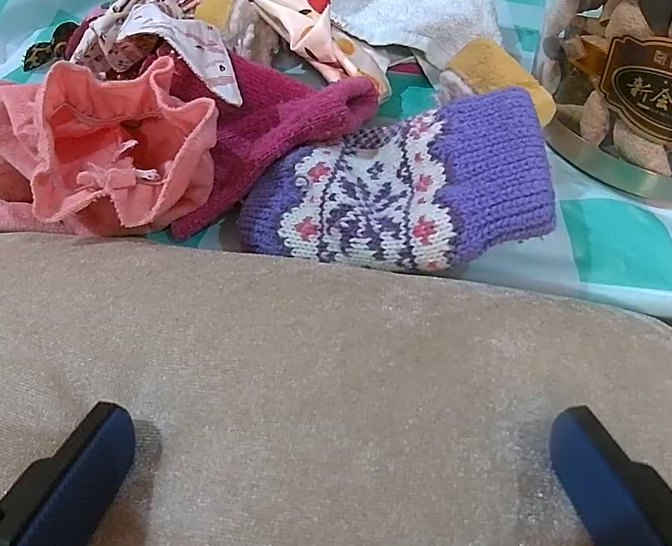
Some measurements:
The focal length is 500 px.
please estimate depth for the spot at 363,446 Around 4.5 inches.
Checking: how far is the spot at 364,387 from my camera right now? Around 5.0 inches.
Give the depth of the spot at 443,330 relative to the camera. Around 5.6 inches.
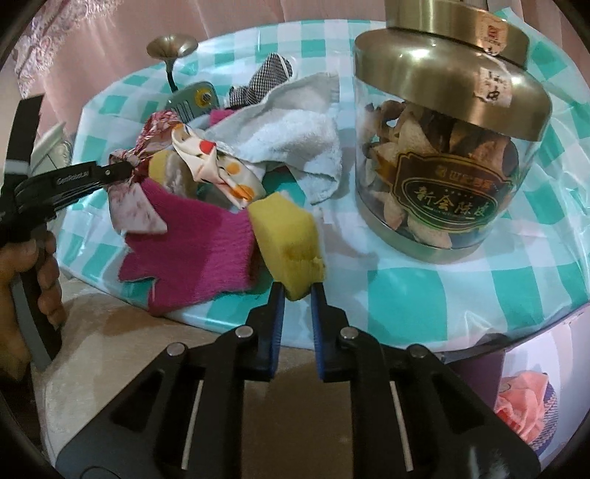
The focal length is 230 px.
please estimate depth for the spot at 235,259 Around 6.3 inches.
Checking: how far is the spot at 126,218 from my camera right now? Around 6.7 inches.
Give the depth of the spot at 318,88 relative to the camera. Around 8.9 inches.
